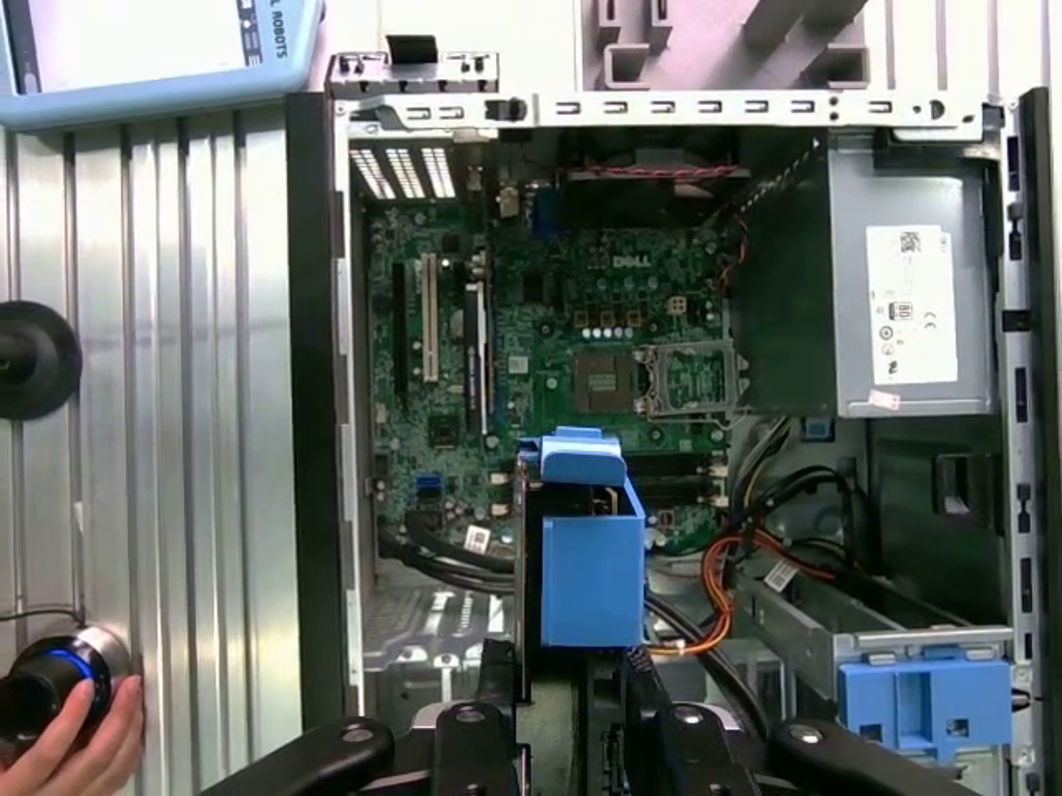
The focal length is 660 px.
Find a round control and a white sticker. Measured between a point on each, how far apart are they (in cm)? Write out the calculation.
Round control: pixel (53, 664), depth: about 42.3 cm
White sticker: pixel (908, 257), depth: about 32.0 cm
Gap in the image plane: about 55.3 cm
Depth gap = 42.3 - 32.0 = 10.3 cm
Total distance = sqrt(gap in the image plane^2 + depth gap^2) = sqrt(55.3^2 + 10.3^2) = 56.3 cm
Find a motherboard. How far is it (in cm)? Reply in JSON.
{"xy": [518, 327], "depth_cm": 45.4}
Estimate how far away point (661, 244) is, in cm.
45.8
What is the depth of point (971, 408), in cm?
32.0
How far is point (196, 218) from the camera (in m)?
0.462
